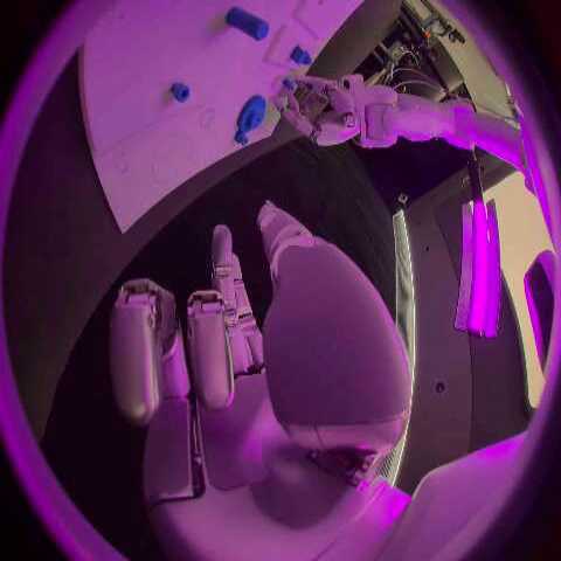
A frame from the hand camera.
(1) What is the depth value of the spot at (x=164, y=129), in millimeters? A rough figure will do.
Solution: 110mm or so.
(2) What is the depth value of the spot at (x=246, y=111), in millimeters? A rough figure will do.
Solution: 194mm or so.
(3) What is the depth value of the spot at (x=157, y=146), in millimeters? A rough figure will do.
Solution: 118mm or so.
(4) What is the depth value of the spot at (x=228, y=127), in millimeters? A rough figure will do.
Solution: 204mm or so.
(5) What is the depth value of the spot at (x=216, y=118), in millimeters? A rough figure will do.
Solution: 167mm or so.
(6) What is the depth value of the spot at (x=180, y=139), in millimeters? A rough figure will do.
Solution: 142mm or so.
